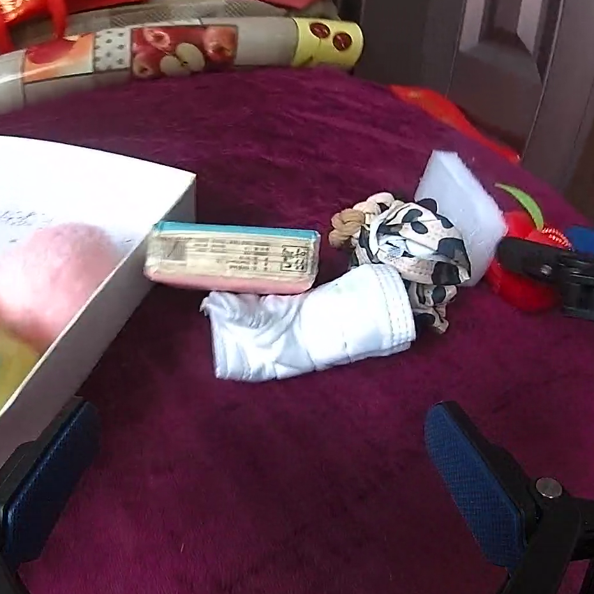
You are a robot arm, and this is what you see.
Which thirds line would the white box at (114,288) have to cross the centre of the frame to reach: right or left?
right
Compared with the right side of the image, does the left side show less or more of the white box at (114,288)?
more
